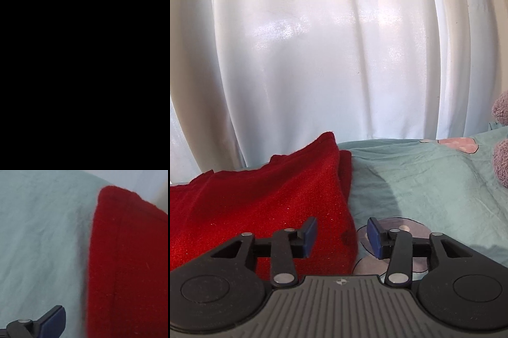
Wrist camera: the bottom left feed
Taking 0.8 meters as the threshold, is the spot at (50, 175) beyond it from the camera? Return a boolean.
False

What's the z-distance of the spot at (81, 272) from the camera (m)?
Depth: 0.239 meters.

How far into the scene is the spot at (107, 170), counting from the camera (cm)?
39.8 centimeters.

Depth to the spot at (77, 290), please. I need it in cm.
The depth is 22.3 centimeters.

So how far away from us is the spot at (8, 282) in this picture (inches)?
8.3 inches, roughly.

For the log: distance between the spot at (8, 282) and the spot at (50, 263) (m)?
approx 0.050 meters

